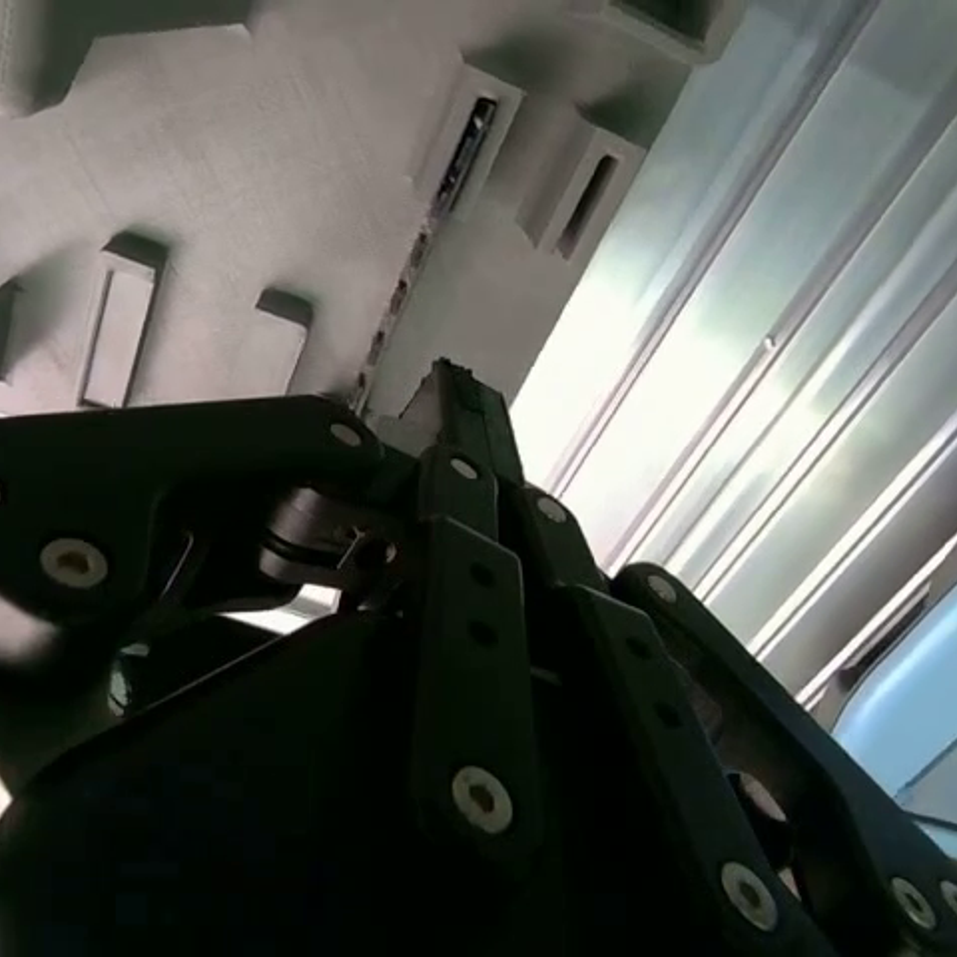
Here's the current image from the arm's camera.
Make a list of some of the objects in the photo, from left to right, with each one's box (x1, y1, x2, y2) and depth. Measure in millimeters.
gray slotted block: [78, 233, 167, 409], 236 mm
gray slotted block: [249, 289, 315, 393], 244 mm
gray rectangular block: [413, 62, 524, 217], 195 mm
gray slotted block: [518, 112, 646, 267], 208 mm

